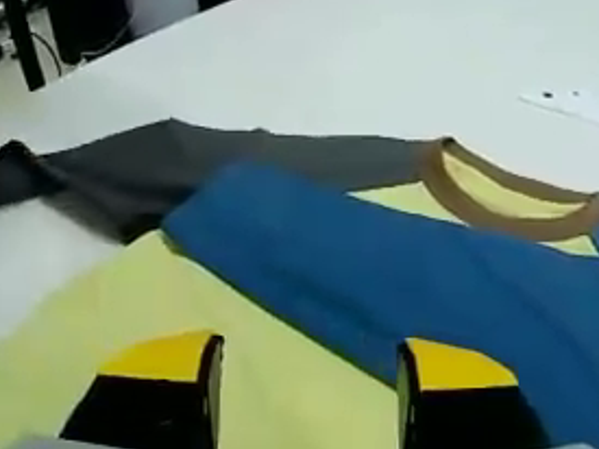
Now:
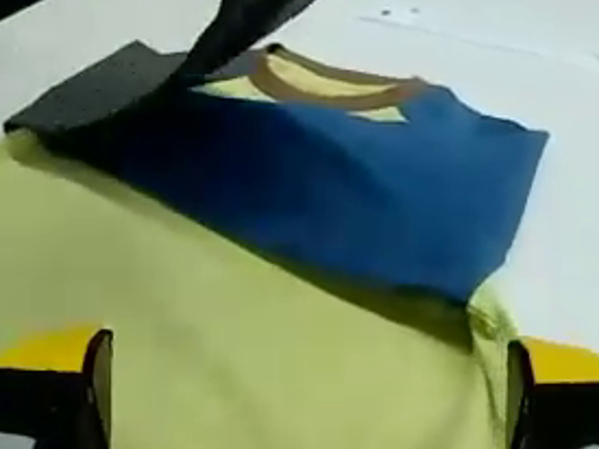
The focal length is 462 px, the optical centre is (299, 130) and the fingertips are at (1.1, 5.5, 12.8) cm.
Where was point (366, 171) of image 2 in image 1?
[573, 331]
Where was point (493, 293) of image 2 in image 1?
out of view
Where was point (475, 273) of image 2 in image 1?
out of view
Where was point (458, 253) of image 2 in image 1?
out of view
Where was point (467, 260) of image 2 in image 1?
out of view
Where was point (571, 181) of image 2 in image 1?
out of view
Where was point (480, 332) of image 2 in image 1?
out of view
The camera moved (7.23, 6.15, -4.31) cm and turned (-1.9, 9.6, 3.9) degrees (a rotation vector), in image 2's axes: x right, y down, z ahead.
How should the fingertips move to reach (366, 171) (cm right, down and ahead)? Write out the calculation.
Same point in image 1: (573, 331)
Lens distortion: too large to triangulate
Depth ~ 25.3 cm
Right of the camera = (x - centre x) * depth / focal length = (366 - 299) * 25.3 / 462 = 3.7 cm
Down from the camera = (y - centre y) * depth / focal length = (171 - 130) * 25.3 / 462 = 2.2 cm
From the fingertips = (right, down, depth) - fingertips = (3.7, 2.2, 25.3) - (1.1, 5.5, 12.8) = (2.6, -3.3, 12.5) cm
Between the fingers? no
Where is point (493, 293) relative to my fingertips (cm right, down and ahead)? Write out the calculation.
Same point in image 1: out of view, so can't triangulate
Depth ~ 16.4 cm
Right of the camera ~ 7.7 cm
Down from the camera ~ 6.5 cm
From the fingertips = (right, down, depth) - fingertips = (7.7, 6.5, 16.4) - (1.1, 5.5, 12.8) = (6.6, 1.0, 3.6) cm
Between the fingers? no
